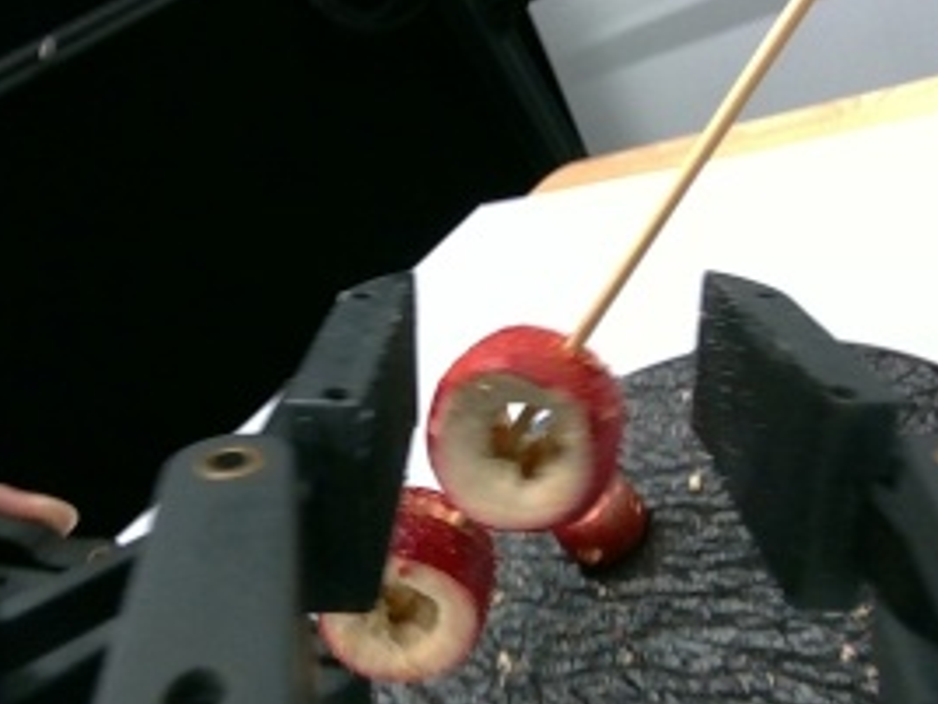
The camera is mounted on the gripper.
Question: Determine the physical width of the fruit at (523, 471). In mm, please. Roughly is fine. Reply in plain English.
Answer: Width-wise, the fruit at (523, 471) comes in at 29 millimetres.

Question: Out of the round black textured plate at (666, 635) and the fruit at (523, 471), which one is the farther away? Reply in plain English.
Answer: Between the fruit at (523, 471) and the round black textured plate at (666, 635), the one that lies farther from the camera is the round black textured plate.

